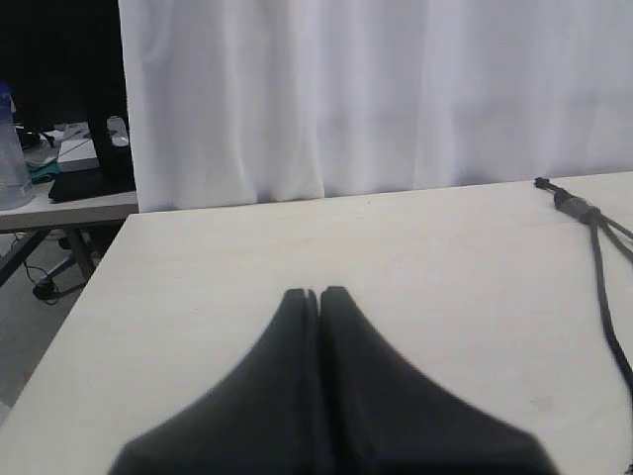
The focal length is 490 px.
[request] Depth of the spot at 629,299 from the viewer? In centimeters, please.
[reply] approximately 46.5 cm
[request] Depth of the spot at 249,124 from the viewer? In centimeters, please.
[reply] approximately 65.4 cm
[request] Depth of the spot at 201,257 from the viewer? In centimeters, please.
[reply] approximately 58.0 cm
